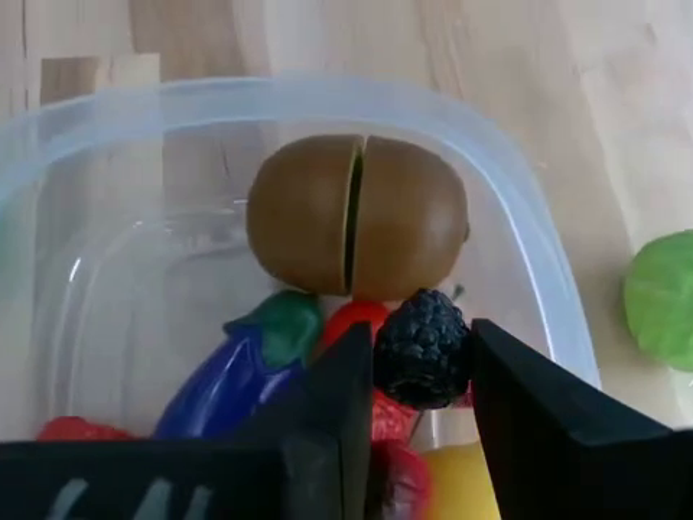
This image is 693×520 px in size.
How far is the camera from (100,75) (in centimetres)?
18.8

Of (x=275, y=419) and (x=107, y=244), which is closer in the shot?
(x=275, y=419)

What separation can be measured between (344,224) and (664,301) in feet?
0.353

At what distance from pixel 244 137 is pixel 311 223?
72 millimetres

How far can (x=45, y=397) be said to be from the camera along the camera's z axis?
6.10 inches

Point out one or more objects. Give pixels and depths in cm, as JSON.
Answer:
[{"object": "tupperware", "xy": [545, 289], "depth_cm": 17.2}, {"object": "blackberry", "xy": [422, 347], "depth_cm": 9.6}, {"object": "purple aubergine", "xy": [223, 397], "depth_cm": 11.8}, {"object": "brown kiwi", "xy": [360, 217], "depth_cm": 12.6}]

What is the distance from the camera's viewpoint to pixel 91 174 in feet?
0.578

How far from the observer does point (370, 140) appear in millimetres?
131

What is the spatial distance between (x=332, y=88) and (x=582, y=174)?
0.108 m

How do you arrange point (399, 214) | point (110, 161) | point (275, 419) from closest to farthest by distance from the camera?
point (275, 419)
point (399, 214)
point (110, 161)

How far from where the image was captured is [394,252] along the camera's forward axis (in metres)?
0.127

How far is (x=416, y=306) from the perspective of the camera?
103 mm

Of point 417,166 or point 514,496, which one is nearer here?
point 514,496

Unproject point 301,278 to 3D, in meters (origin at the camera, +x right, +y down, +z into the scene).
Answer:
(-0.012, 0.005, 0.133)

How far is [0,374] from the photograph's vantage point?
156 millimetres

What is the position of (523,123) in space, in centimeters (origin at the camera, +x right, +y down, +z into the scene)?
(7.4, -5.7, 19.2)

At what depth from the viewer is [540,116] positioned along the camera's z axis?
0.193 meters

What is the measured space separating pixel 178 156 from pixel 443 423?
0.447 ft
